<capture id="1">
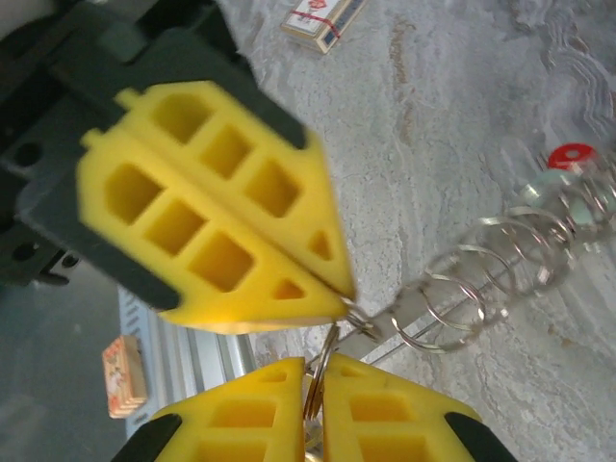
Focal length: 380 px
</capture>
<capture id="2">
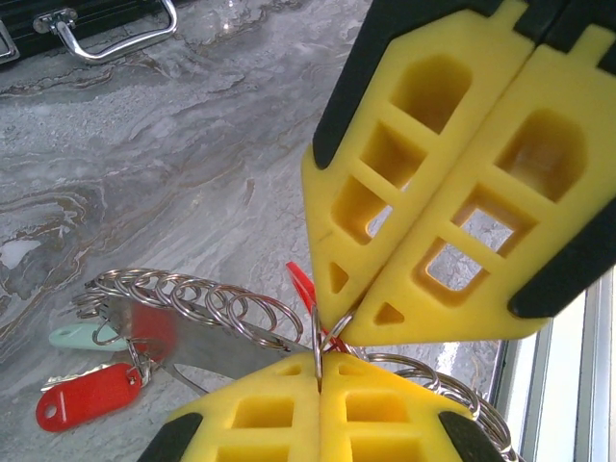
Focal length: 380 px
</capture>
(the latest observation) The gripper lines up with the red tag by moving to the left.
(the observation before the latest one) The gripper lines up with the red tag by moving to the right.
